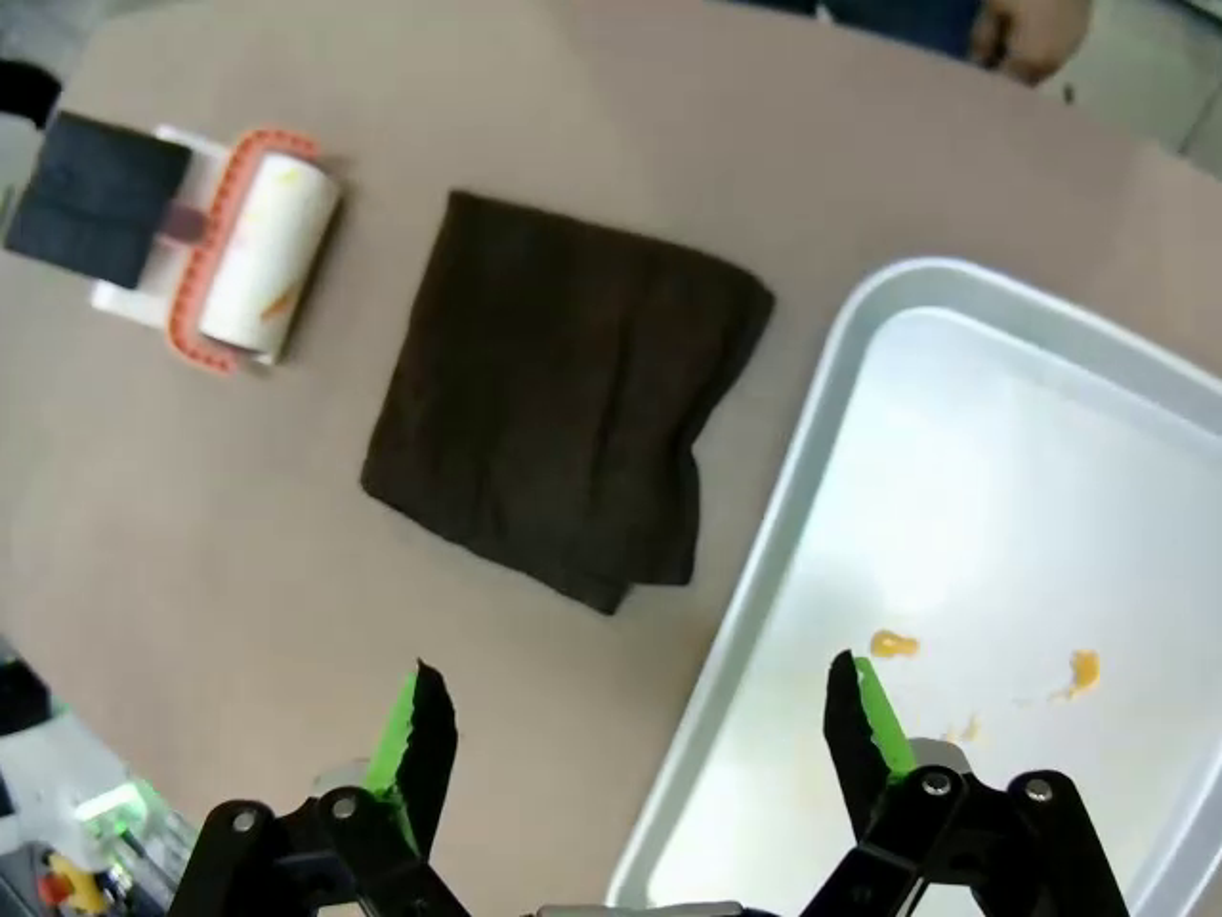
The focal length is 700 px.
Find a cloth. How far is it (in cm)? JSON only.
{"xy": [564, 409], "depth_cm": 31.3}
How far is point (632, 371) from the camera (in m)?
0.31
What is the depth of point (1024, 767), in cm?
26.3
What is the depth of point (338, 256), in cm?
36.8
